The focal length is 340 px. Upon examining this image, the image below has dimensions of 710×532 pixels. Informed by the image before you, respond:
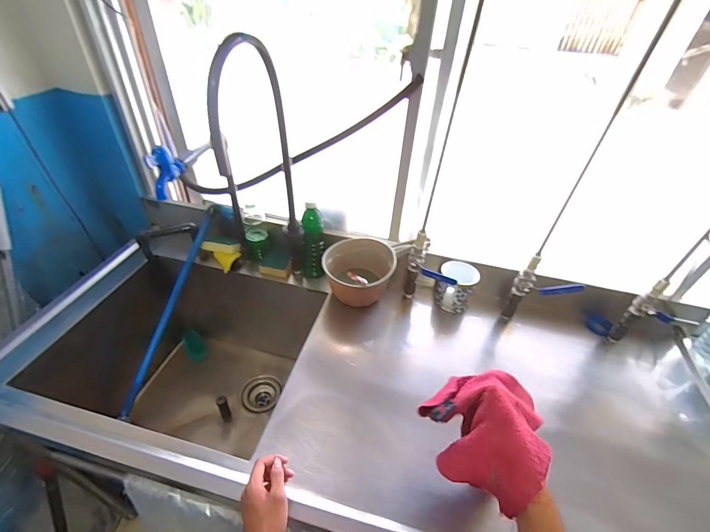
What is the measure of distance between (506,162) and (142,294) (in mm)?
973

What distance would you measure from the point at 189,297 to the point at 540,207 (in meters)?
1.01

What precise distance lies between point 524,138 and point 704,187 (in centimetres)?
32.7

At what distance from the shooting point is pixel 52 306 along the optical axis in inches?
32.20

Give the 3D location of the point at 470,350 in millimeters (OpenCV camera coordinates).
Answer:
(298, 217, 876)

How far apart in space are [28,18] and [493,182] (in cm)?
112.7

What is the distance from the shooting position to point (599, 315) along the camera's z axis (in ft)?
2.78

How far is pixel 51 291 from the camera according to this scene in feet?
3.08

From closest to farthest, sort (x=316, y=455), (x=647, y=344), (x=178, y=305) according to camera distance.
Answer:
(x=316, y=455) < (x=647, y=344) < (x=178, y=305)

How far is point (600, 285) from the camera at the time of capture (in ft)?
2.65

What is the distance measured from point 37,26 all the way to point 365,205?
87.7 cm

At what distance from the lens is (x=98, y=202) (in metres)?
1.08

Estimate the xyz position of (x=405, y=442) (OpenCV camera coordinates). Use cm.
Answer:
(9.4, 32.6, 62.4)

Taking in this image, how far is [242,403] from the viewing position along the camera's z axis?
3.392 feet

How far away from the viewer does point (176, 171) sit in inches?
23.92

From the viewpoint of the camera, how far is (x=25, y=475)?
85.7cm

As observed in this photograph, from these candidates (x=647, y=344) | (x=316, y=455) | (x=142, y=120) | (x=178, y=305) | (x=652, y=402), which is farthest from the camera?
(x=178, y=305)

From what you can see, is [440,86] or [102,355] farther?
[102,355]

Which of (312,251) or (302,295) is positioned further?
(302,295)

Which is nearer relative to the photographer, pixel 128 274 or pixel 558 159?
pixel 558 159

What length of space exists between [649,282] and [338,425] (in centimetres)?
70.6

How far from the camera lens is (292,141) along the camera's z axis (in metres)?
2.02

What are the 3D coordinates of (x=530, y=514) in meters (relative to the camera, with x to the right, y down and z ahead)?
(0.202, 0.285, 0.386)
